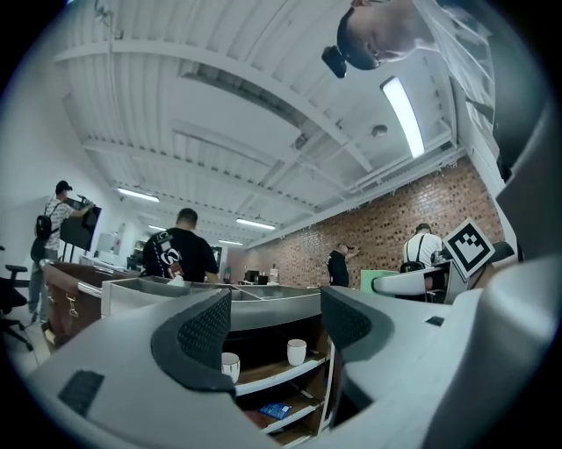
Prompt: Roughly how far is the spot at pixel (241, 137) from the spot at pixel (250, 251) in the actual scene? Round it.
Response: around 551 cm

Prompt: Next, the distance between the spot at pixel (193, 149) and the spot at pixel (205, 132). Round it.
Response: around 78 cm

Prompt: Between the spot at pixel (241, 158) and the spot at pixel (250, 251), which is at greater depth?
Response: the spot at pixel (250, 251)

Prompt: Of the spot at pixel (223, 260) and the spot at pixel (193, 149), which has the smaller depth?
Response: the spot at pixel (193, 149)

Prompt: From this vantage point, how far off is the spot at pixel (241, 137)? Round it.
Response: around 139 cm

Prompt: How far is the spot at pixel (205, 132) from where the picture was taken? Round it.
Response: around 132 cm

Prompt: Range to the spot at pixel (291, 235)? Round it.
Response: around 453 cm

